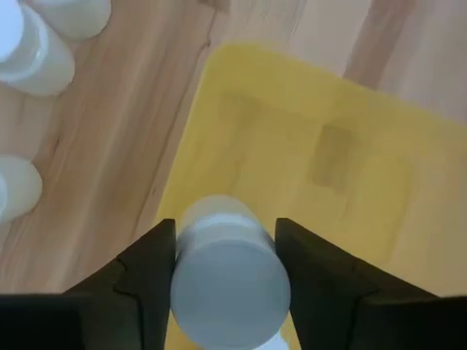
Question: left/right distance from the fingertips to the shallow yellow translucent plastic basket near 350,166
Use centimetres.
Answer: right: 10.1

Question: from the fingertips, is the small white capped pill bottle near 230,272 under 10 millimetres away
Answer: No

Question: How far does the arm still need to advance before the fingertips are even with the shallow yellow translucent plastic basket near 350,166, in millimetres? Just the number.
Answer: 121

